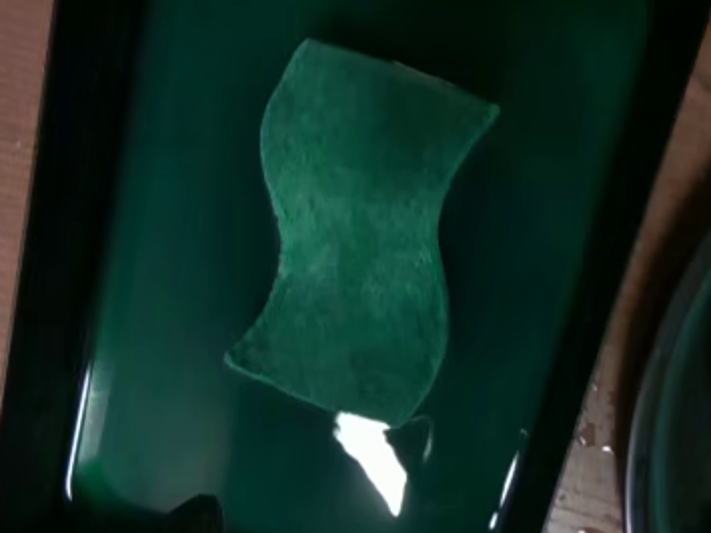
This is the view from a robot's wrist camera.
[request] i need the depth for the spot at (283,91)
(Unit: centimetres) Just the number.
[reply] 21.6
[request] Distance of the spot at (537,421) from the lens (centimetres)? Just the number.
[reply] 24.2
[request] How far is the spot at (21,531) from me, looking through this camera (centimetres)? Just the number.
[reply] 25.4
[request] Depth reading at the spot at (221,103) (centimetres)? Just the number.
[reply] 24.7
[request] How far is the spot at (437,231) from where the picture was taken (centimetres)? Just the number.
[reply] 22.3
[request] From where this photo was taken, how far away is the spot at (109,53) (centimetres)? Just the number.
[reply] 23.6
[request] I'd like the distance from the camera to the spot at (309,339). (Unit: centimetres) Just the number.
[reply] 22.4
